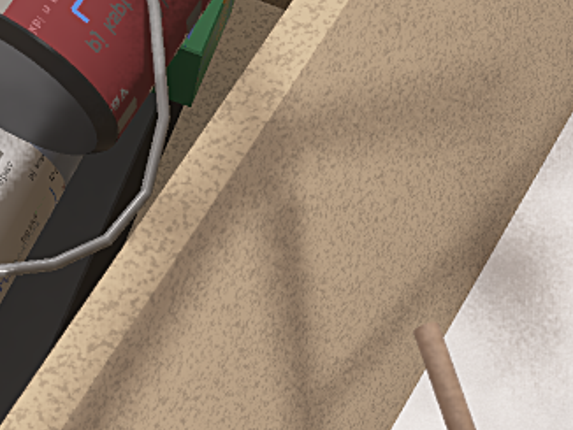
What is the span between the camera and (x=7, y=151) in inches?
26.49

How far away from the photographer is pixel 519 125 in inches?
28.34

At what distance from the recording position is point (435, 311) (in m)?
0.711

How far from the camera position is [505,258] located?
748mm

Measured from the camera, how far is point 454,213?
68.8 cm

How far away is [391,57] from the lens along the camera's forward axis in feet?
1.893

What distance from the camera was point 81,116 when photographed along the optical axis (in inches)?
24.46

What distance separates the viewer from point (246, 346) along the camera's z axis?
560mm

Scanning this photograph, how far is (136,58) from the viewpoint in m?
0.622
